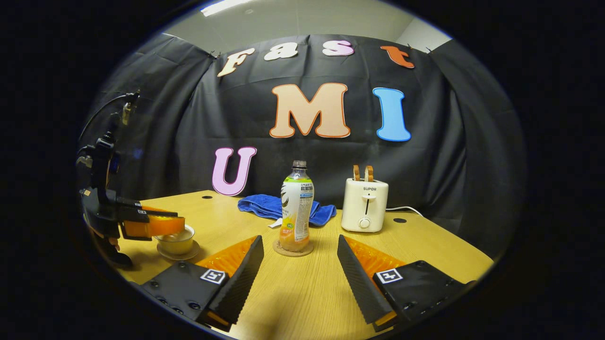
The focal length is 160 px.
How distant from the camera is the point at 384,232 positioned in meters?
0.405

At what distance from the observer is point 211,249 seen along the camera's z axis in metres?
0.260

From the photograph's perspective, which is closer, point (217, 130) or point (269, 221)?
point (269, 221)

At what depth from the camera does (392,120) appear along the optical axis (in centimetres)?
64.3

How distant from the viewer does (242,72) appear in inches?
31.78

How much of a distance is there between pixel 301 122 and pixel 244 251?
719 mm

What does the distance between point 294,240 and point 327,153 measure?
1.724 feet

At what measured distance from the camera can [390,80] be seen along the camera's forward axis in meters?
0.616

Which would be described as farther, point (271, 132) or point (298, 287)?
point (271, 132)

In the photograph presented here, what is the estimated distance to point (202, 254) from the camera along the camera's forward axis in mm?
226

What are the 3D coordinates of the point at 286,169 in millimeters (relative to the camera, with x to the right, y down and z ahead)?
(-89, -26, 786)

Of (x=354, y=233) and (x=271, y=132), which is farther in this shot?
(x=271, y=132)

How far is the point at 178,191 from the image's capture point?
0.761 meters

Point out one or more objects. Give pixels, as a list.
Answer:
- teacup (176, 240)

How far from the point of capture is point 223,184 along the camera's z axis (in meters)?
0.808

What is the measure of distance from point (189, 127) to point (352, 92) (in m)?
1.111

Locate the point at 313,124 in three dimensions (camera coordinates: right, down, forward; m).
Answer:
(0.048, -0.279, 0.721)

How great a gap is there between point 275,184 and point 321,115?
482 millimetres
